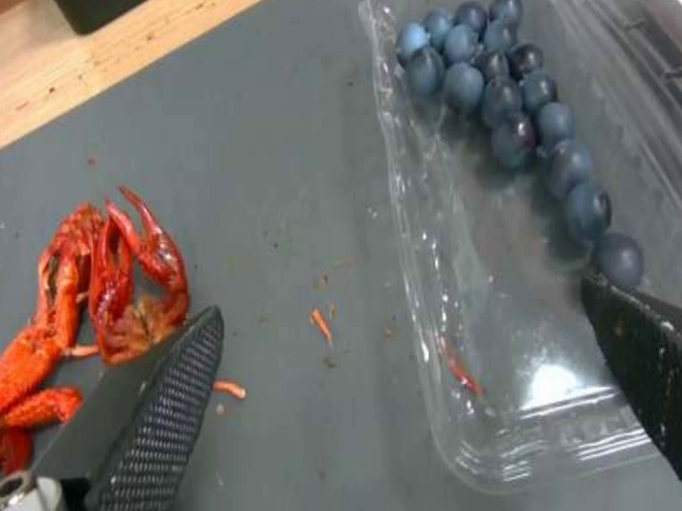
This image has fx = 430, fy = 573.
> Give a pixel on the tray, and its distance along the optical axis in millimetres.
x=506, y=298, 191 millimeters
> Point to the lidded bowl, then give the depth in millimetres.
I don't see the lidded bowl anywhere in the frame.
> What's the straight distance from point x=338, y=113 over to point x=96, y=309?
In the real scene, point x=338, y=113 and point x=96, y=309 are separated by 157 millimeters, point to point.
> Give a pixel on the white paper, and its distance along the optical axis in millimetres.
I'd need a view that shows the white paper, and this one doesn't.
